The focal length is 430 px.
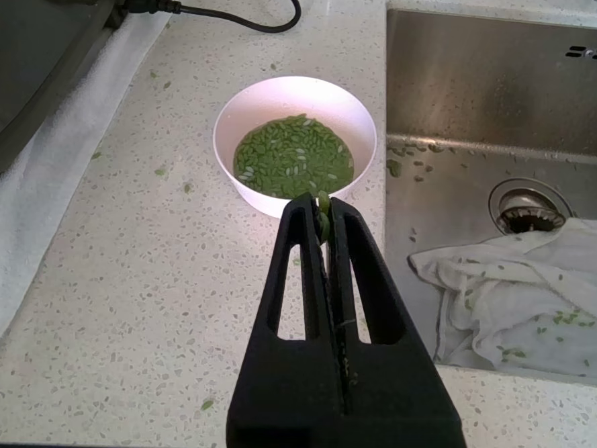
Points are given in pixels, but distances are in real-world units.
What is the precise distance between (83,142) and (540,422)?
41.8 cm

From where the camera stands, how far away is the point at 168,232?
35.1 centimetres

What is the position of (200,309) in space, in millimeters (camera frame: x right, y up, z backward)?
(-73, -63, -318)

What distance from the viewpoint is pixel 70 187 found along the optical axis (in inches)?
14.42

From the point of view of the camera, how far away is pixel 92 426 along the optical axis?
0.906 feet

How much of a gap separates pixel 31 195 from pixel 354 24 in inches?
14.73

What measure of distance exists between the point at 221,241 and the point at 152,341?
9.2cm

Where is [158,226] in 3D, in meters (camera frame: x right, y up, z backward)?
(-0.116, -0.002, -0.354)

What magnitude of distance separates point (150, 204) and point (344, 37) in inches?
11.00

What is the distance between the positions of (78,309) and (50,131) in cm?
17.5

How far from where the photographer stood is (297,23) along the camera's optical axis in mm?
486

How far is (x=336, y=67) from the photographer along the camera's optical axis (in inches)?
17.83

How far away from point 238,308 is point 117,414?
106 mm

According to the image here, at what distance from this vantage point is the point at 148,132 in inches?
15.88

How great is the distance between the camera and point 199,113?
417mm

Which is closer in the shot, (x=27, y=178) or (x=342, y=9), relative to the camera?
(x=27, y=178)

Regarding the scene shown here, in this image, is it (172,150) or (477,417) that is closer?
(477,417)

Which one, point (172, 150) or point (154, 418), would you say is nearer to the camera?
point (154, 418)

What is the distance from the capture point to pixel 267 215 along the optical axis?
1.189ft

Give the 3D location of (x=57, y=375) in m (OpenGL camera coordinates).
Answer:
(-0.168, -0.105, -0.292)

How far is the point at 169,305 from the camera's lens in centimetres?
32.0
